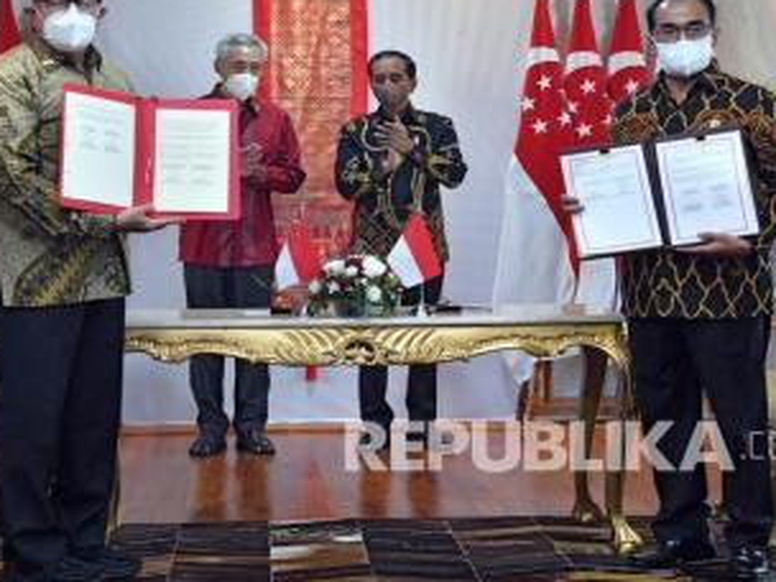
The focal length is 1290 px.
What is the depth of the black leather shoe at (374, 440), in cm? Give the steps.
Opposite edges: (359, 440), (390, 443)
Real size parallel to the image plane ≈ 13.0 cm
Size in pixels = √((390 − 359)² + (443 − 440)²) = 31 px
Distance from the camera = focal length × real size / size in pixels = 1290 × 13.0 / 31 = 541.0 cm
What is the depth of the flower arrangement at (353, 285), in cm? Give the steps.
Opposite edges: (306, 288), (402, 287)
Real size parallel to the image plane ≈ 26.9 cm
Size in pixels = √((402 − 306)² + (288 − 287)²) = 96 px
Distance from the camera = focal length × real size / size in pixels = 1290 × 26.9 / 96 = 361.5 cm
